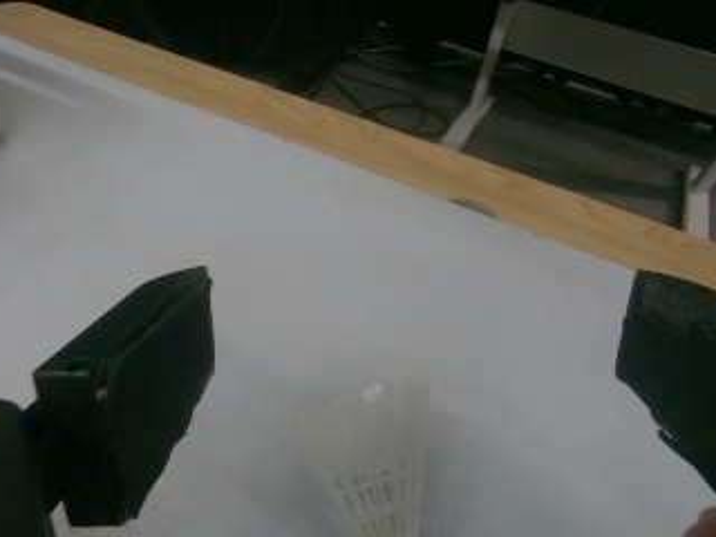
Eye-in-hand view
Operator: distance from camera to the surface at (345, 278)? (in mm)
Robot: 292 millimeters.
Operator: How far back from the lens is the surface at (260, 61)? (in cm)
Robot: 157.2 centimeters.
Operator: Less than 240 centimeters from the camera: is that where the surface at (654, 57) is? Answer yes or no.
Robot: Yes.
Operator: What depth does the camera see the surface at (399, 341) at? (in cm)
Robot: 26.8 centimeters.
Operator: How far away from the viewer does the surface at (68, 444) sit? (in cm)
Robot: 6.2 centimeters.
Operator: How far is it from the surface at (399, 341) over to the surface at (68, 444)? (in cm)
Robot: 21.5 centimeters.
